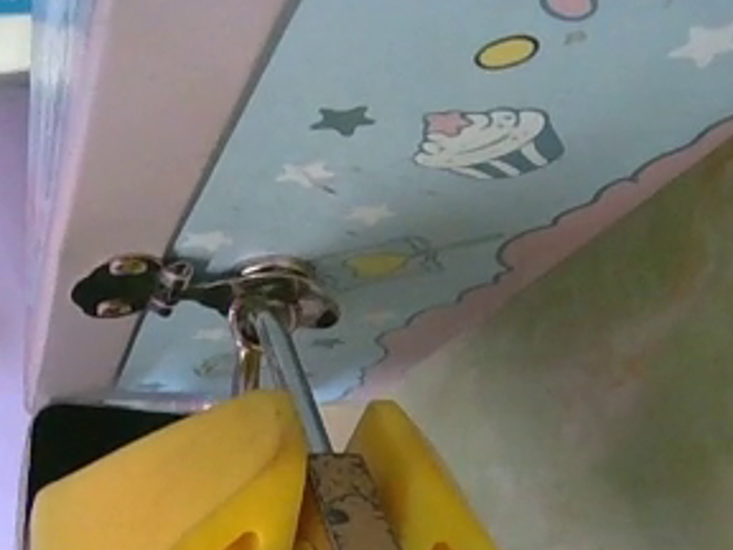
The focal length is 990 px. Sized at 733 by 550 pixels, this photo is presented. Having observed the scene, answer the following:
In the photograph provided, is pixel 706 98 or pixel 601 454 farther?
pixel 601 454

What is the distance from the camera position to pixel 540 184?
4.85 inches

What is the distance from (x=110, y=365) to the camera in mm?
174

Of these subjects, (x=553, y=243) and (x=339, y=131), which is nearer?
(x=339, y=131)

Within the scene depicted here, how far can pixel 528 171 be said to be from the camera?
120 mm

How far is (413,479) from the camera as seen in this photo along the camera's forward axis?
0.105m

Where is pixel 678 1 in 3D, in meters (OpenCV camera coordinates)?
(0.028, -0.024, 0.091)

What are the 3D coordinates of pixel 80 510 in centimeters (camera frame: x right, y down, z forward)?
(-3.2, 2.7, 11.1)

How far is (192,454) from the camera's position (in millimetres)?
107

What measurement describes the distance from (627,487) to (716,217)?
2.19 inches

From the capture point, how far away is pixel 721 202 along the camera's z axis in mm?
154

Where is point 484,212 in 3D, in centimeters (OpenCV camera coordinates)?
(1.5, -0.8, 13.0)

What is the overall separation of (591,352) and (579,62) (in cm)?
9.8

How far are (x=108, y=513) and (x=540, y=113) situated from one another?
0.209 ft

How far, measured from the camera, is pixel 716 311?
15.7 centimetres

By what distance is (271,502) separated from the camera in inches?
3.87

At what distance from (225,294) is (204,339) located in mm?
21

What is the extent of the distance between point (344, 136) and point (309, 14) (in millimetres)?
21

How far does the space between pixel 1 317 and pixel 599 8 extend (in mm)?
829

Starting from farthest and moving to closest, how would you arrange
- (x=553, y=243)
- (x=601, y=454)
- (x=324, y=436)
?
(x=601, y=454) → (x=553, y=243) → (x=324, y=436)

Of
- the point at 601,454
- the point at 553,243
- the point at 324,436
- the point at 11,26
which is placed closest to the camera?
the point at 324,436

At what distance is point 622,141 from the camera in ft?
0.376
